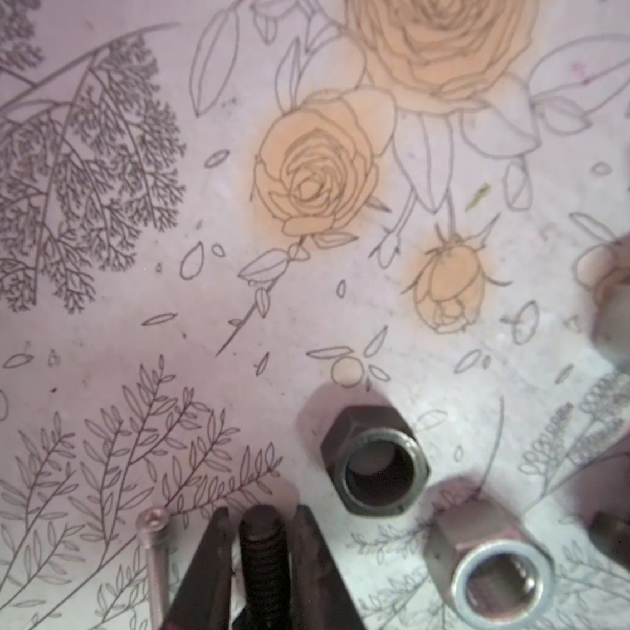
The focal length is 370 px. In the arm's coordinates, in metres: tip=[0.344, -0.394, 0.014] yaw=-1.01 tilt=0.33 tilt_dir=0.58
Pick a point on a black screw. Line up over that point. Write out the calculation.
Black screw: at (264, 563)
Going straight down, the gripper lands at: (267, 518)
Error right in the picture ≈ 0.000 m
Error up in the picture ≈ -0.002 m
Picture right, in the arm's axes = (cos(yaw), sin(yaw)) = (cos(-1.01), sin(-1.01)) = (0.532, -0.847)
Picture up, in the arm's axes = (-sin(yaw), cos(yaw)) = (0.847, 0.532)
Move = error right · picture right + error up · picture up = 0.000 · (0.532, -0.847) + (-0.002) · (0.847, 0.532) = (-0.002, -0.001) m
New position = tip + move = (0.344, -0.394) + (-0.002, -0.001) = (0.342, -0.395) m
Distance to move = √((-0.002)² + (-0.001)²) = 0.002 m
Lined up before moving (within 0.02 m)? 0.002 < 0.02, so yes
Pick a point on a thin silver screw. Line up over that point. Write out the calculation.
Thin silver screw: at (157, 563)
Going straight down, the gripper lands at: (267, 518)
Error right in the picture ≈ -0.028 m
Error up in the picture ≈ -0.011 m
Picture right, in the arm's axes = (cos(yaw), sin(yaw)) = (cos(-1.01), sin(-1.01)) = (0.532, -0.847)
Picture up, in the arm's axes = (-sin(yaw), cos(yaw)) = (0.847, 0.532)
Move = error right · picture right + error up · picture up = -0.028 · (0.532, -0.847) + (-0.011) · (0.847, 0.532) = (-0.024, 0.018) m
New position = tip + move = (0.344, -0.394) + (-0.024, 0.018) = (0.320, -0.376) m
Distance to move = √((-0.024)² + 0.018²) = 0.030 m
Lined up before moving (within 0.02 m)? 0.030 ≥ 0.02, so no
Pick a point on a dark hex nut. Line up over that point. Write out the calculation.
Dark hex nut: at (377, 465)
Going straight down, the gripper lands at: (267, 518)
Error right in the picture ≈ 0.027 m
Error up in the picture ≈ 0.016 m
Picture right, in the arm's axes = (cos(yaw), sin(yaw)) = (cos(-1.01), sin(-1.01)) = (0.532, -0.847)
Picture up, in the arm's axes = (-sin(yaw), cos(yaw)) = (0.847, 0.532)
Move = error right · picture right + error up · picture up = 0.027 · (0.532, -0.847) + 0.016 · (0.847, 0.532) = (0.028, -0.014) m
New position = tip + move = (0.344, -0.394) + (0.028, -0.014) = (0.372, -0.408) m
Distance to move = √(0.028² + (-0.014)²) = 0.031 m
Lined up before moving (within 0.02 m)? 0.031 ≥ 0.02, so no
